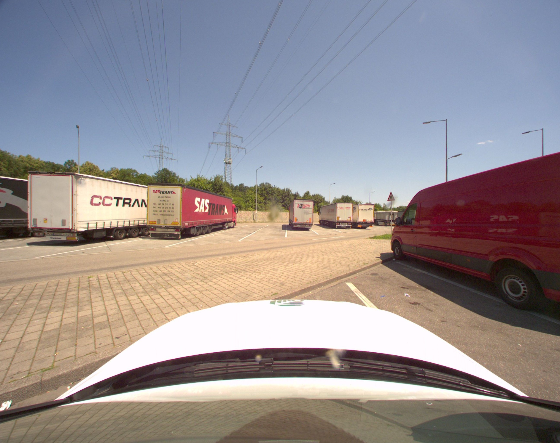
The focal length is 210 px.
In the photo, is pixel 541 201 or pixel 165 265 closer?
pixel 541 201

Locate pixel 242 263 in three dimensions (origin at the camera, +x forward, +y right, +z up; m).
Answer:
(6.65, -1.32, -1.35)

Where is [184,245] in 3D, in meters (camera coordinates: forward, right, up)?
(12.94, -6.14, -1.56)

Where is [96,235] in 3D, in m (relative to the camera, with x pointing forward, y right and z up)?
(12.57, -11.22, -0.93)

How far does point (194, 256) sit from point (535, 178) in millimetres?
9679

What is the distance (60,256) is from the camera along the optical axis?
9.15m

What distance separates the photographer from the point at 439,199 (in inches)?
225

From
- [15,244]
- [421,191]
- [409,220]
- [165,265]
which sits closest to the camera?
[165,265]

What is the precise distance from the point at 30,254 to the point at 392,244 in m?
16.0

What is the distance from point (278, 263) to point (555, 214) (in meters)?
5.85

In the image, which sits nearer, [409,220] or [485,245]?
[485,245]

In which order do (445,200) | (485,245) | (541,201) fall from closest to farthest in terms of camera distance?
(541,201) < (485,245) < (445,200)

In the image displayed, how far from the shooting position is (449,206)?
209 inches

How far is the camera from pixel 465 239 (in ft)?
15.3

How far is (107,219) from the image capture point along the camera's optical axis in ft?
44.3

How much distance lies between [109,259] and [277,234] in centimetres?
1479

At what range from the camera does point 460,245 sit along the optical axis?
4.83 meters

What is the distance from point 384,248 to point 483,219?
6116mm

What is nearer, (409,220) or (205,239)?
(409,220)

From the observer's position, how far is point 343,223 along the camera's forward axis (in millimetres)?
32184

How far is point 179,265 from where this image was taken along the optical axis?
626 centimetres

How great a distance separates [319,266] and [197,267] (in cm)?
362

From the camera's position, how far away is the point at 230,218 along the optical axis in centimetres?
2792
